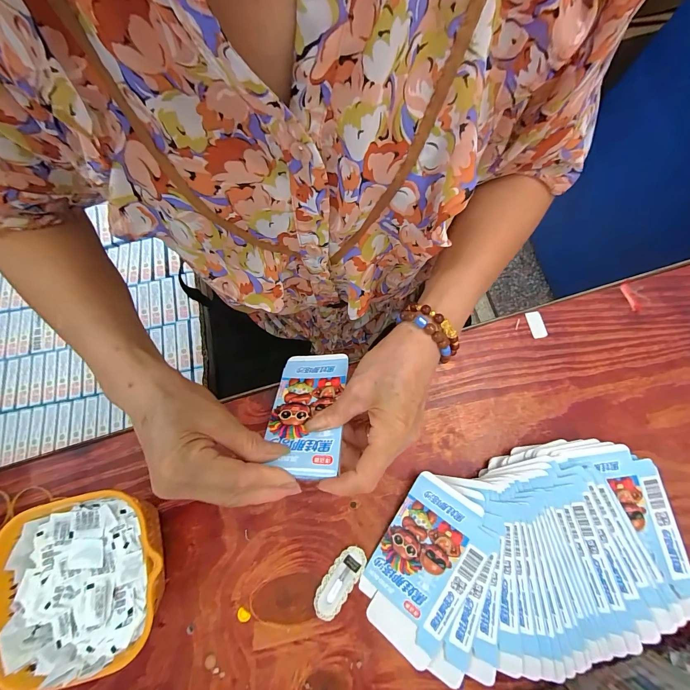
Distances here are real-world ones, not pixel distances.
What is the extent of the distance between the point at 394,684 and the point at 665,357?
1.452 ft

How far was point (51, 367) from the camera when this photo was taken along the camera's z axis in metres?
0.56

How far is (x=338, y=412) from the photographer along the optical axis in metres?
0.26

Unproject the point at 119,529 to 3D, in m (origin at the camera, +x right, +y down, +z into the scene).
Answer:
(-0.210, 0.171, 0.298)

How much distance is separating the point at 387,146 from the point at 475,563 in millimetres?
339

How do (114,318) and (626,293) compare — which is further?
(626,293)

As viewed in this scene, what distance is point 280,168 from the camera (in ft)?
0.63

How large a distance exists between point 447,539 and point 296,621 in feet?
0.54

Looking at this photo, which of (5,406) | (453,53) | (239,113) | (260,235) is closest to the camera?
(453,53)

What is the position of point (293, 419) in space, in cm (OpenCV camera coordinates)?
(-4.5, 6.5, 28.2)

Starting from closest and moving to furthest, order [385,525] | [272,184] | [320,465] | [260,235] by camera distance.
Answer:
[272,184]
[260,235]
[320,465]
[385,525]

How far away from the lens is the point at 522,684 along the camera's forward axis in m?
0.29

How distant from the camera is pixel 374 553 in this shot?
31.6 cm

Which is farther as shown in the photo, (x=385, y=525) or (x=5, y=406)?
(x=5, y=406)

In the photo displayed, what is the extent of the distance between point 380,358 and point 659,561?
0.30 meters

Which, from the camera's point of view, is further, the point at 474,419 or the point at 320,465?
the point at 474,419

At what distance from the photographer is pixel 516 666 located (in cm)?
26.5

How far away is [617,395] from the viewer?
0.36m

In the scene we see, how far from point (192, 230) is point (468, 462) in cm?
33.3

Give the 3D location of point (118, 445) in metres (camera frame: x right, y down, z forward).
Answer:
(-0.249, 0.110, 0.352)

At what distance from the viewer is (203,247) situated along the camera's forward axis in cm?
22.3

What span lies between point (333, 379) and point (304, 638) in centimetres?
24.9

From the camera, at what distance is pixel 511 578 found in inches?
10.99
